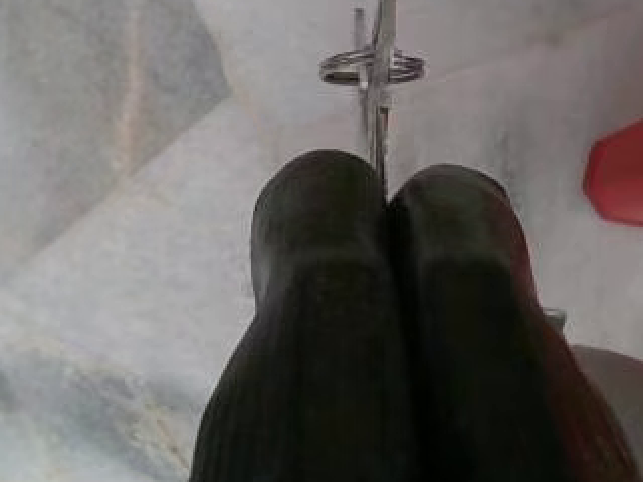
Can you tell how far the surface at (475, 35) is from the camera, in m? Just the number.
0.624
Now find how far the surface at (318, 3) is from the surface at (220, 213). In m, please. Just the number.
0.183
Camera-to-surface at (220, 213) range, in m? Just the number.
0.632
distance camera the surface at (55, 207)
In m, please. Just the number.
0.637
